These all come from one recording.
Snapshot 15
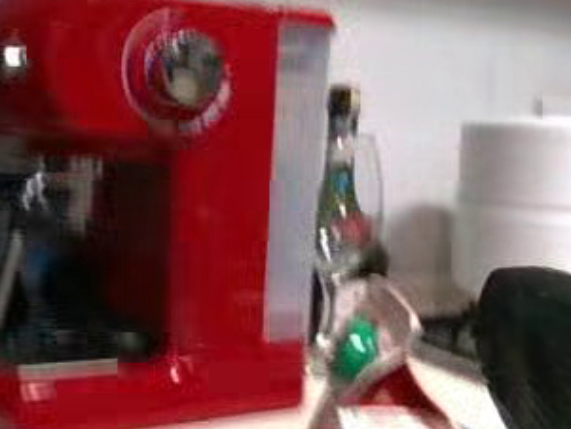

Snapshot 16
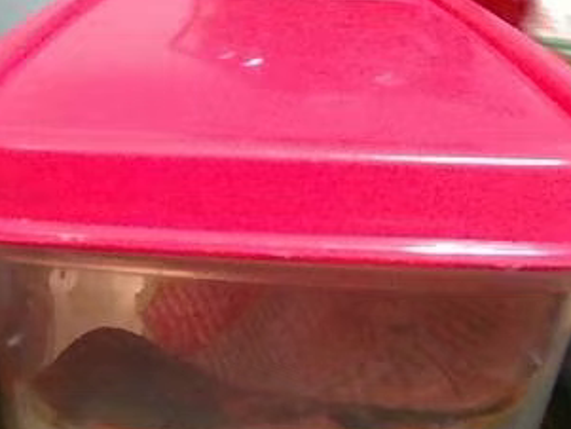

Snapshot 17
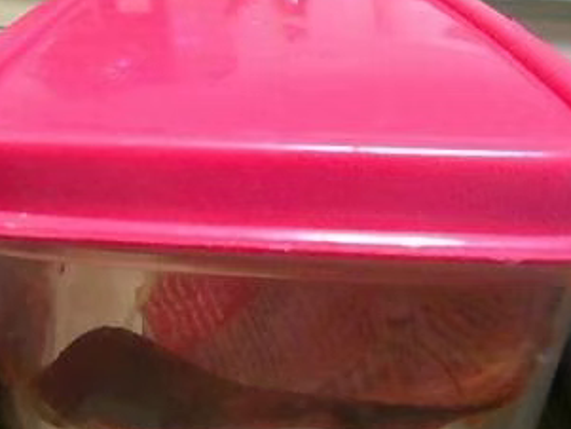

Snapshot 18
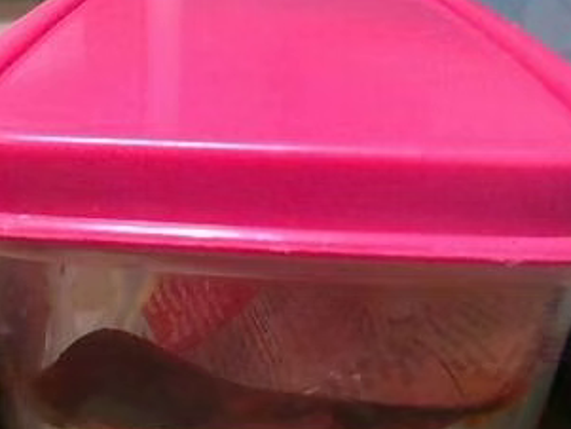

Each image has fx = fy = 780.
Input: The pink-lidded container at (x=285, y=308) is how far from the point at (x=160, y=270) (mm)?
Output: approx. 11 mm
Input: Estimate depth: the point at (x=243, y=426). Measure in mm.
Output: approx. 73 mm
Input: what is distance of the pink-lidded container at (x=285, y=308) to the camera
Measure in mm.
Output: approx. 65 mm
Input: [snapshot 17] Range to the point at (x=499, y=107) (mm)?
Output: approx. 71 mm
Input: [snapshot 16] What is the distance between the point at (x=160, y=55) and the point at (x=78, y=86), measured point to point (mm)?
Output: approx. 17 mm
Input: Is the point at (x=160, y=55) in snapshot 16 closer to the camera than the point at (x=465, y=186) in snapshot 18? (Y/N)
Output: N
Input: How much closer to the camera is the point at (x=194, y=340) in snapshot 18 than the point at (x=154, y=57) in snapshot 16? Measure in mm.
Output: 22 mm
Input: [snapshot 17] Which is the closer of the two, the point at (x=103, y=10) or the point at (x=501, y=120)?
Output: the point at (x=501, y=120)
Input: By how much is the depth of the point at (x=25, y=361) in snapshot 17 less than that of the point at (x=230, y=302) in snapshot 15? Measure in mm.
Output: 443 mm
